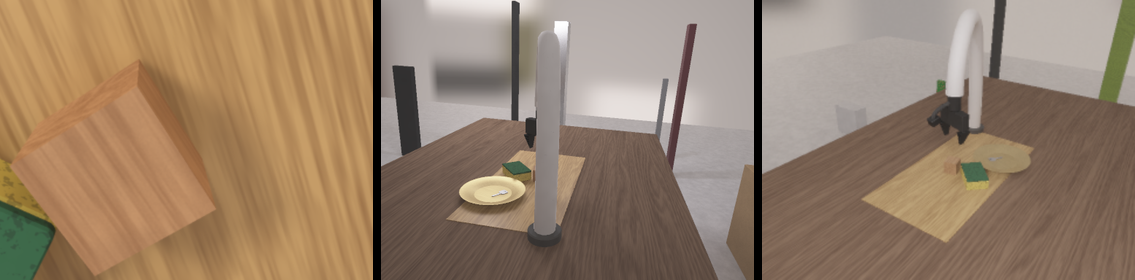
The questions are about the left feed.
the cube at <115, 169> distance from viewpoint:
15.8 cm
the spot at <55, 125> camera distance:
17.2 cm
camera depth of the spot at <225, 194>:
21.3 cm
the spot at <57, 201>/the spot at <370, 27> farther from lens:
The spot at <370, 27>
